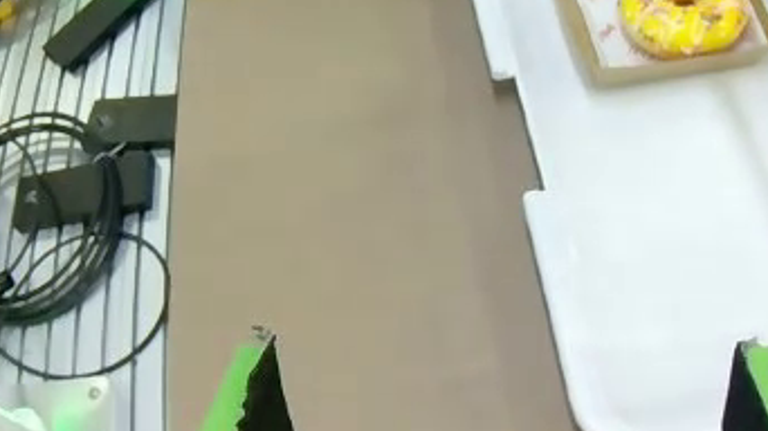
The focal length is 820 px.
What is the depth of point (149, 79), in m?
0.831
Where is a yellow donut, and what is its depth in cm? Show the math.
Position in the image: (681, 12)
Endpoints: (620, 7), (746, 7)
Size in pixels = 746 - 620 = 126 px
Real size ~ 9.3 cm
Distance = focal length * real size / size in pixels = 820 * 9.3 / 126 = 60.5 cm
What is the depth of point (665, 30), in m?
0.567
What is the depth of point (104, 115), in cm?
78.9
